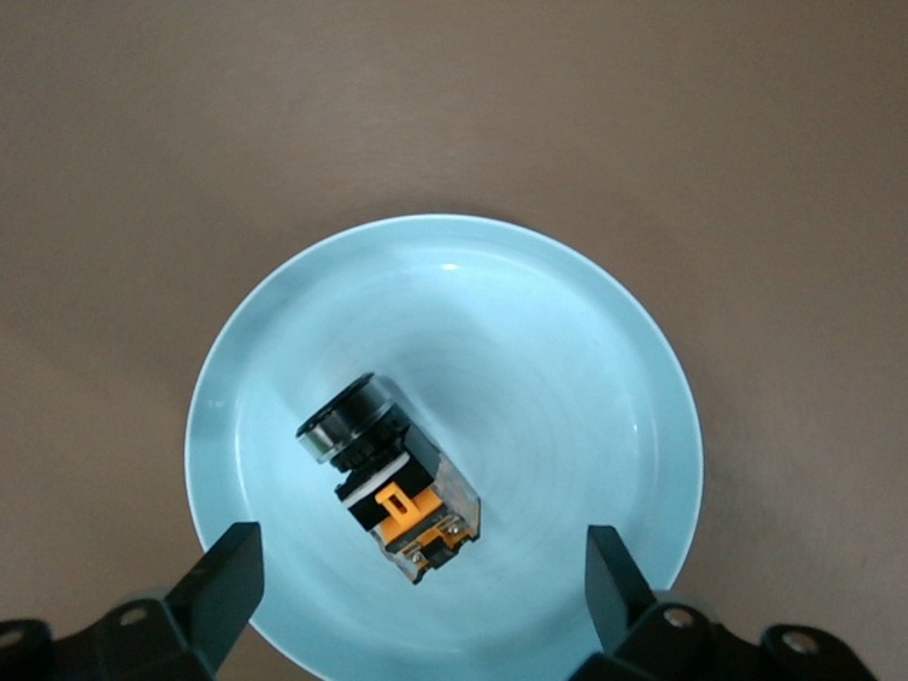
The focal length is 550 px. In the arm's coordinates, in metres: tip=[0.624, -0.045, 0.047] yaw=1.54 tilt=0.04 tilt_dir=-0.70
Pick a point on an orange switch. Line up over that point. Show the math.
Orange switch: at (393, 490)
Where the gripper would land: (429, 523)
Gap right in the picture ~ -0.011 m
Gap up in the picture ~ 0.012 m
Picture right, in the arm's axes = (cos(yaw), sin(yaw)) = (cos(1.54), sin(1.54)) = (0.031, 1.000)
Picture up, in the arm's axes = (-sin(yaw), cos(yaw)) = (-1.000, 0.031)
Move = gap right * picture right + gap up * picture up = -0.011 * (0.031, 1.000) + 0.012 * (-1.000, 0.031) = (-0.012, -0.011) m
Goal = tip + move = (0.624, -0.045) + (-0.012, -0.011) = (0.612, -0.056) m
Distance to move = sqrt((-0.012)**2 + (-0.011)**2) = 0.016 m
Already lined up (within 0.02 m)? 0.016 < 0.02, so yes
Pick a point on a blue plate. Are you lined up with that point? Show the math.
Blue plate: at (646, 356)
Where the gripper would land: (429, 523)
Gap right in the picture ~ 0.077 m
Gap up in the picture ~ 0.053 m
Picture right, in the arm's axes = (cos(yaw), sin(yaw)) = (cos(1.54), sin(1.54)) = (0.031, 1.000)
Picture up, in the arm's axes = (-sin(yaw), cos(yaw)) = (-1.000, 0.031)
Move = gap right * picture right + gap up * picture up = 0.077 * (0.031, 1.000) + 0.053 * (-1.000, 0.031) = (-0.051, 0.079) m
Goal = tip + move = (0.624, -0.045) + (-0.051, 0.079) = (0.573, 0.034) m
Distance to move = sqrt((-0.051)**2 + 0.079**2) = 0.094 m
Lined up (within 0.02 m)? 0.094 >= 0.02, so no
